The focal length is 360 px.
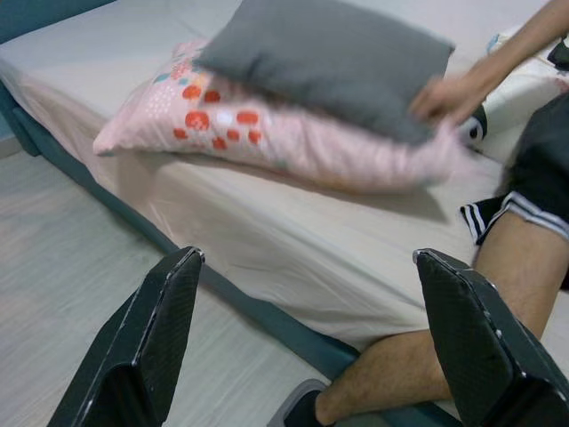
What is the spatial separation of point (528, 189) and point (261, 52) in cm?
43.4

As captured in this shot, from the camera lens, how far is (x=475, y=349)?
0.255ft

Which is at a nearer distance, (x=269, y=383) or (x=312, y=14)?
(x=312, y=14)

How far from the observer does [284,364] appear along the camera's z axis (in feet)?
2.697

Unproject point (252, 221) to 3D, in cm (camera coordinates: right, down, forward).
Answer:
(-6.1, 1.9, 59.7)

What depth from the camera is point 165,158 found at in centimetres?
67.1

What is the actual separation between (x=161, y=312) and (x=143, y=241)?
104.9 cm

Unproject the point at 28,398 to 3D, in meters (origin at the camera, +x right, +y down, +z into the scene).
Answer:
(-0.547, 0.399, 0.753)

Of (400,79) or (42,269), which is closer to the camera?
(400,79)

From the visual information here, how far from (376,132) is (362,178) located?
2.66 inches

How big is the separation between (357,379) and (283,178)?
341 millimetres

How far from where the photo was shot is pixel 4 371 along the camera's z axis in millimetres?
791

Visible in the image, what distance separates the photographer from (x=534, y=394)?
0.065 metres

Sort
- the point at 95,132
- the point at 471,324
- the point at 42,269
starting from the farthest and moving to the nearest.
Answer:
the point at 42,269 > the point at 95,132 > the point at 471,324

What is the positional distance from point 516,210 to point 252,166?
40.4 centimetres

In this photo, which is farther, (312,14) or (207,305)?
(207,305)

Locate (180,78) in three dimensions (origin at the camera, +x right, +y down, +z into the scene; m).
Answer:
(-0.182, -0.219, 0.607)

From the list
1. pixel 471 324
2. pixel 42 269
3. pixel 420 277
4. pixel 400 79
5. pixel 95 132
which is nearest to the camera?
pixel 471 324

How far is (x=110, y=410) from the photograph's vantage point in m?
0.065

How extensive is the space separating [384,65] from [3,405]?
972mm

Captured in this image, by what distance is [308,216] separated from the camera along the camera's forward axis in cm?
56.3

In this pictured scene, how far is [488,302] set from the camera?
79mm

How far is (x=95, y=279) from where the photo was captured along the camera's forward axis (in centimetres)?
95.1
